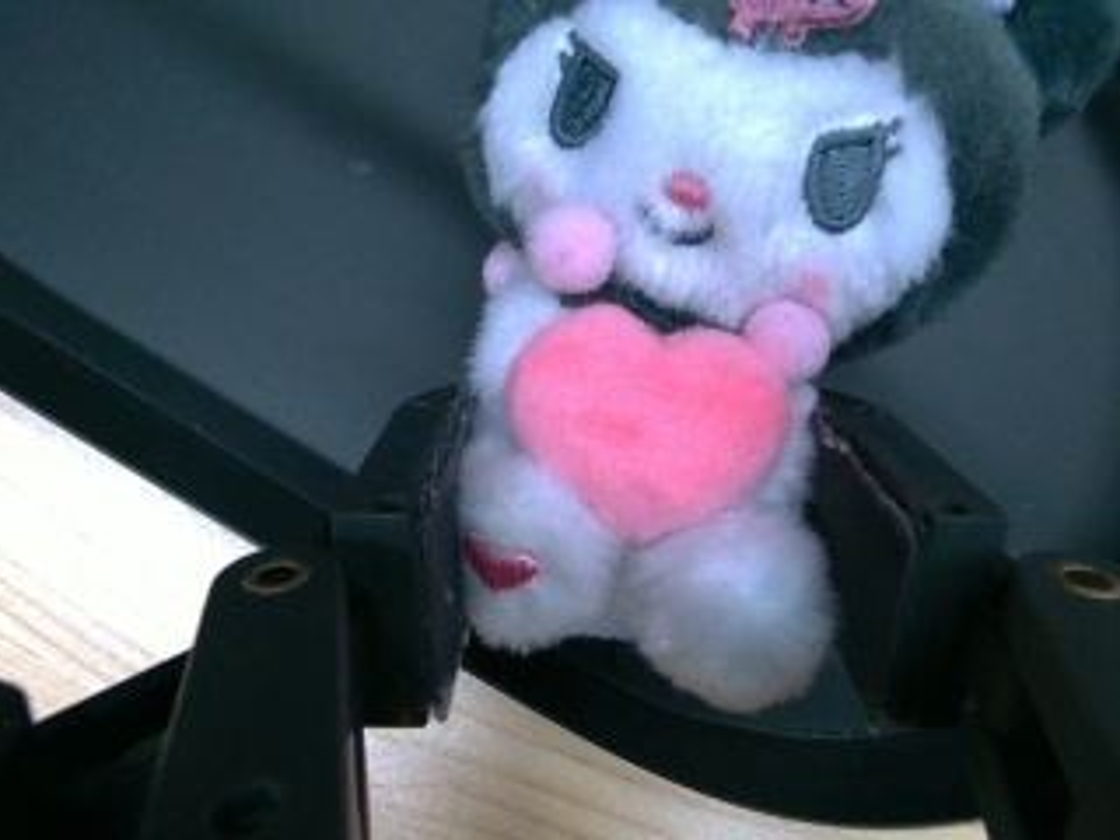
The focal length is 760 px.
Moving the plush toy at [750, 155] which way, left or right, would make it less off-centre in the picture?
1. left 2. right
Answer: 1
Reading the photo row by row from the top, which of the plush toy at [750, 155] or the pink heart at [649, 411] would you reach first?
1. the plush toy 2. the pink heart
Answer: 1
